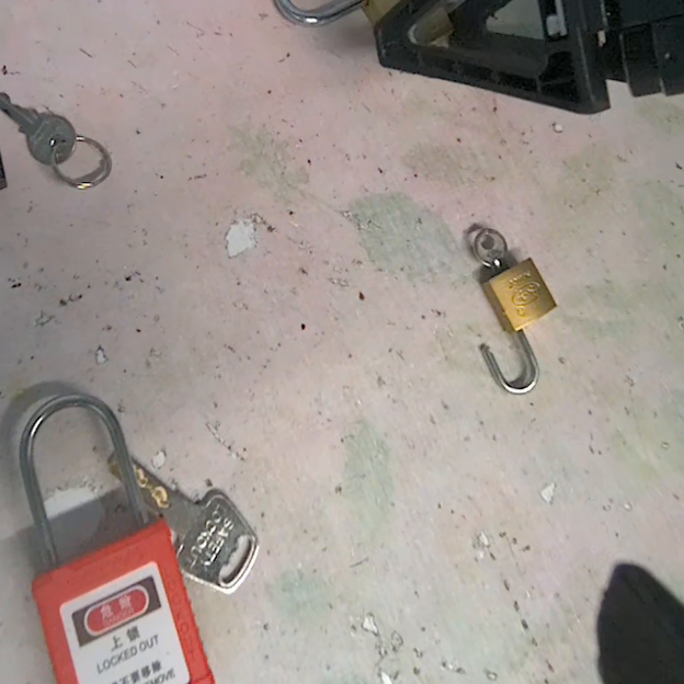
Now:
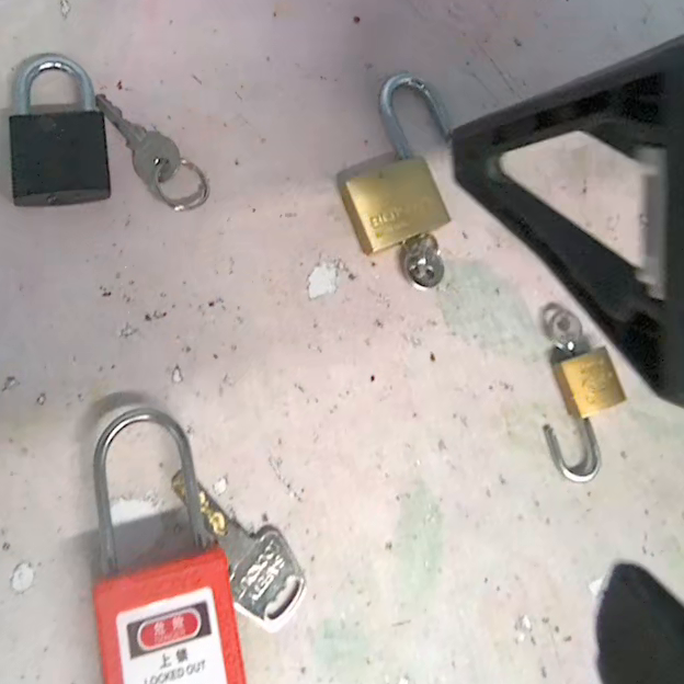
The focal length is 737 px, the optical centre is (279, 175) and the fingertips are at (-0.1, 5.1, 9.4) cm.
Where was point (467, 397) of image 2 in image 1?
[400, 330]
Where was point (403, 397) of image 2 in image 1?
[336, 340]
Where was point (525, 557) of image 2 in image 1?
[476, 476]
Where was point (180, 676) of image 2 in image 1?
[133, 655]
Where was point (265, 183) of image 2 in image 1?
[170, 148]
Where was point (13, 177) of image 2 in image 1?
out of view
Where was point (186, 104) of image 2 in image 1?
[78, 80]
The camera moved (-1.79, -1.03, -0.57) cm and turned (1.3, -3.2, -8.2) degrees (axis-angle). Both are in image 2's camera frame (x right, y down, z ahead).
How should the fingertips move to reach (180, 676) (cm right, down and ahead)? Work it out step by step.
Match in image 1: (133, 655)
Lens distortion: small, but non-square pixels can throw off triangulation
Estimated depth ≈ 20.3 cm
Right of the camera ≈ -2.7 cm
Down from the camera ≈ 12.8 cm
Offset = (right, down, depth) − fingertips = (-2.7, 12.8, 20.3) − (-0.1, 5.1, 9.4) = (-2.6, 7.7, 10.9) cm
Would closing now pinch that exact spot? no
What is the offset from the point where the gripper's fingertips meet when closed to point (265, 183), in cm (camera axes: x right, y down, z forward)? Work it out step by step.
Match in image 1: (170, 148)
Lens distortion: small
With the camera's turn undone = (170, 148) rotated by (-1.3, 3.2, 8.2) degrees = (215, 153)
Parallax in x = 215 − 265 = -50 px
Pixels from centre = 215 − 279 = -64 px
Depth = (focal length × move right − pixels from centre × move ahead) ÷ parallax = (737 × (-1.79) − (-64) × (-0.57)) ÷ (-50) = (-1319.23 − 36.48) ÷ (-50) = -1355.71 ÷ (-50) = 27.1 cm
Right of the camera = (x − centre x) × depth ÷ focal length = (265 − 279) × 27.1 ÷ 737 = -0.5 cm
Down from the camera = (y − centre y) × depth ÷ focal length = (183 − 175) × 27.1 ÷ 737 = 0.3 cm
Offset = (right, down, depth) − fingertips = (-0.5, 0.3, 27.1) − (-0.1, 5.1, 9.4) = (-0.4, -4.8, 17.7) cm
Would closing now pinch that exact spot? no
